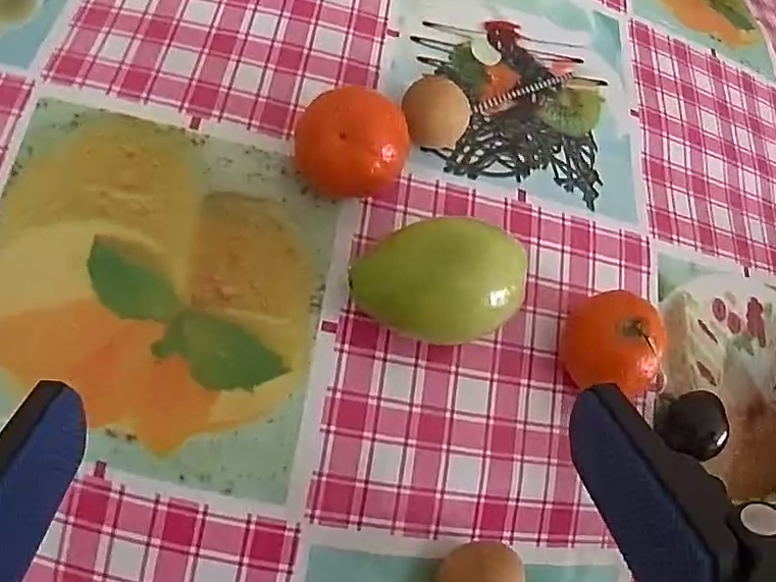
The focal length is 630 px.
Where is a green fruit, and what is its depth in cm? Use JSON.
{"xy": [440, 280], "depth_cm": 17.5}
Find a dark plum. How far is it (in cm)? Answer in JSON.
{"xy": [694, 423], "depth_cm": 18.8}
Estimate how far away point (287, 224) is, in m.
0.208
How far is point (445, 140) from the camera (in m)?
0.221
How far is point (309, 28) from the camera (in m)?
0.242
